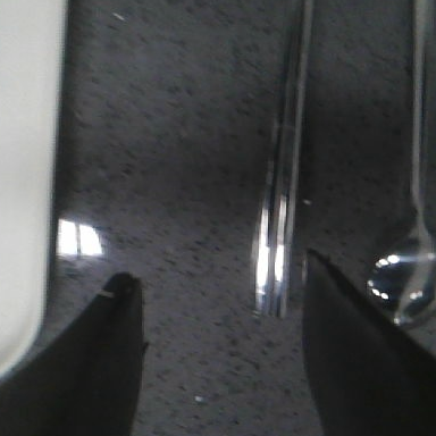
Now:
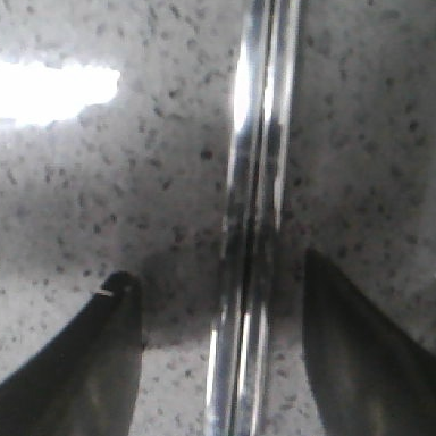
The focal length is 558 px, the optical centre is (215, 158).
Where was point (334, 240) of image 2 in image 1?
[326, 181]
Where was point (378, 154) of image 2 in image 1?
[346, 133]
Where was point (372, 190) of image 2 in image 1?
[344, 152]
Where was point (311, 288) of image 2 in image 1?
on the gripper
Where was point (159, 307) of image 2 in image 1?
[232, 221]
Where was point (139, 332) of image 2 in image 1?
on the gripper
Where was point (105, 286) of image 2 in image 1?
on the gripper
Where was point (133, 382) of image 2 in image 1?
on the gripper
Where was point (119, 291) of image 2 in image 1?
on the gripper
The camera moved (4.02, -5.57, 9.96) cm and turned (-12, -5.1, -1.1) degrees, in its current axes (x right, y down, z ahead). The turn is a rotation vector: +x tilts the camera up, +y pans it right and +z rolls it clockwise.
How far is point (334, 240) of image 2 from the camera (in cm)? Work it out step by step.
In image 1: (326, 181)
Lens distortion: small
Without the rotation = (326, 181) rotated by (12, 5.1, 1.1) degrees = (381, 65)
Shift in y = 65 - 240 = -175 px
Pixels from centre = 65 - 158 = -93 px
Depth = (focal length · move down - pixels from centre · move ahead) / shift = (558 · (-5.57) - (-93) · 9.96) / (-175) = (-3108.06 - (-926.28)) / (-175) = -2181.78 / (-175) = 12.5 cm
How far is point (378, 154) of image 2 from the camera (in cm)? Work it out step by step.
In image 1: (346, 133)
Lens distortion: small
Without the rotation = (346, 133) rotated by (12, 5.1, 1.1) degrees = (407, 14)
Shift in y = 14 - 154 = -140 px
Pixels from centre = 14 - 158 = -144 px
Depth = (focal length · move down - pixels from centre · move ahead) / shift = (558 · (-5.57) - (-144) · 9.96) / (-140) = (-3108.06 - (-1434.24)) / (-140) = -1673.82 / (-140) = 12.0 cm
